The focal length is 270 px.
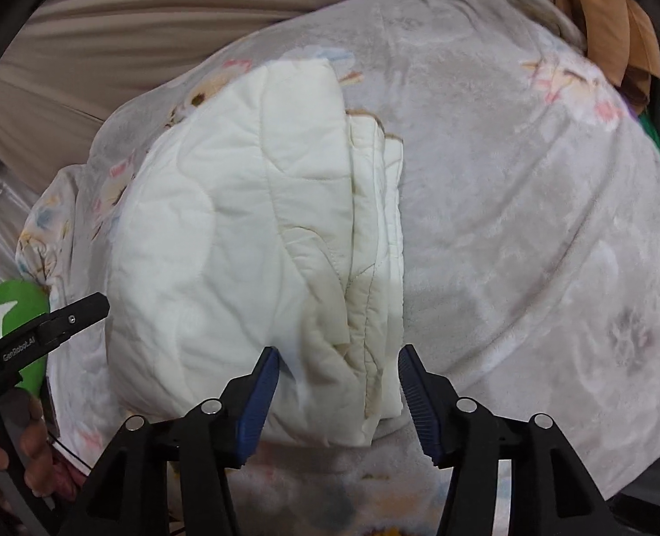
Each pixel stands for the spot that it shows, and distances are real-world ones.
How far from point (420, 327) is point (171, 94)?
29.30 inches

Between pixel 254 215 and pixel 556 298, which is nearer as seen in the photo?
pixel 254 215

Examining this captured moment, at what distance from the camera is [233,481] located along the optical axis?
17.9 cm

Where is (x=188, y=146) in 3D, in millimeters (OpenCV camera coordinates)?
(-96, -83, 156)

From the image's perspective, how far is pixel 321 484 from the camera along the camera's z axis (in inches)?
6.43

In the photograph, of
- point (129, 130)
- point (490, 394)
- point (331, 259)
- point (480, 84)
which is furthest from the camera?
point (129, 130)

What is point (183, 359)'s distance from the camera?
0.125 metres

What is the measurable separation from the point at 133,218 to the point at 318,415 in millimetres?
169

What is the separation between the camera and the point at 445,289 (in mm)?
195

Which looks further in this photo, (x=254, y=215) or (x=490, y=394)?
(x=490, y=394)

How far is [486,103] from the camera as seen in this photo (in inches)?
9.84

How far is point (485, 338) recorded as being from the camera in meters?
0.172

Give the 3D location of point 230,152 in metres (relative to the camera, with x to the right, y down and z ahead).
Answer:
(-0.059, -0.069, 0.146)

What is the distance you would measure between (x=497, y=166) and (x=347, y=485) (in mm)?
309

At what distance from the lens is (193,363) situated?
125mm

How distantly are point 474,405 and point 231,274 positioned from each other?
0.116 meters

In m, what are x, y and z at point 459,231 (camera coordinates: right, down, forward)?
(0.105, -0.030, 0.205)

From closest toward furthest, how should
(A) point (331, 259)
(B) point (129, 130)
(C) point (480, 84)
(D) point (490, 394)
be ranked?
(A) point (331, 259), (D) point (490, 394), (C) point (480, 84), (B) point (129, 130)

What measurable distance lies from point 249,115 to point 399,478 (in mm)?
266

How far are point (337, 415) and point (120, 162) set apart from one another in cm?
73.6

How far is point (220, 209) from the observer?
0.138 metres

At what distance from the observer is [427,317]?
0.631 feet

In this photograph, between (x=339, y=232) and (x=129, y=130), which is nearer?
(x=339, y=232)
